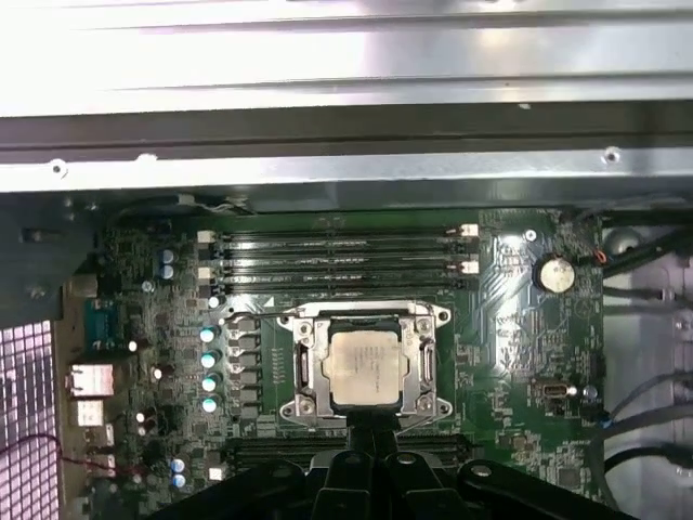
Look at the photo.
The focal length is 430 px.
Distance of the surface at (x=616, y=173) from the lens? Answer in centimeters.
Roughly 10.8 cm.

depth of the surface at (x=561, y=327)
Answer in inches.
10.2 in from the camera.

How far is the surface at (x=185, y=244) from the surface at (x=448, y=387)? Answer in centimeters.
The distance is about 18.2 cm.

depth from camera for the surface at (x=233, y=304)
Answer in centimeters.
Depth: 26.0 cm.

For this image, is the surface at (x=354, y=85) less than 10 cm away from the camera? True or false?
false

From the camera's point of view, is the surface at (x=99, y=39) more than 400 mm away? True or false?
false

